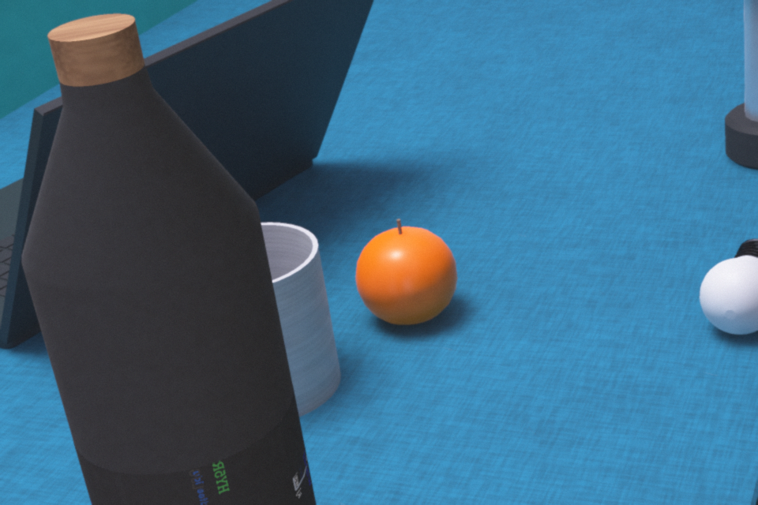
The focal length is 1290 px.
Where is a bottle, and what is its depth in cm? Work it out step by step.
Location: (156, 296)
Edge pixels: (31, 294), (265, 248)
Apparent span = sqrt((265 - 31)**2 + (294 - 248)**2) = 238 px
Actual span ~ 8.5 cm
Distance from the camera = focal length * actual span / apparent span = 1290 * 8.5 / 238 = 46.1 cm
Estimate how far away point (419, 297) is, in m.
0.83
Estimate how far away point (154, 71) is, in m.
0.82
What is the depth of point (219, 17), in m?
1.63
